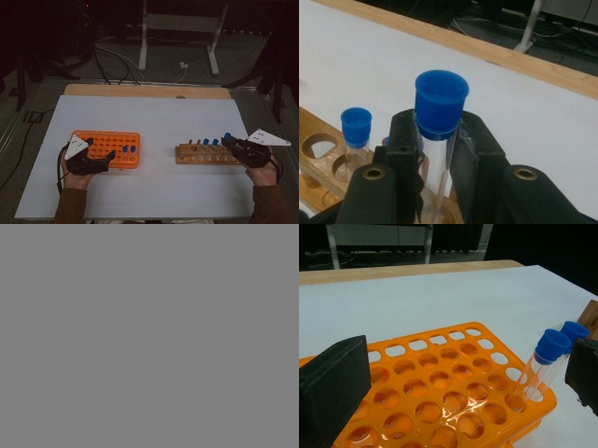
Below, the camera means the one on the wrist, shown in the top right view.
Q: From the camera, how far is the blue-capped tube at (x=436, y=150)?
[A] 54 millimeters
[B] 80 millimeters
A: [B] 80 millimeters
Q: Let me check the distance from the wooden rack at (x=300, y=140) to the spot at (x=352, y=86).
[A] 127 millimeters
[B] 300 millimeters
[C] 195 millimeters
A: [C] 195 millimeters
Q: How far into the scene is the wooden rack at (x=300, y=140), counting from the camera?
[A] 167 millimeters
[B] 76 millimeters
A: [A] 167 millimeters
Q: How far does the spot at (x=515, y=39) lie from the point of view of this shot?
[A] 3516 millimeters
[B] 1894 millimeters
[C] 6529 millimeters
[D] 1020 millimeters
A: [B] 1894 millimeters
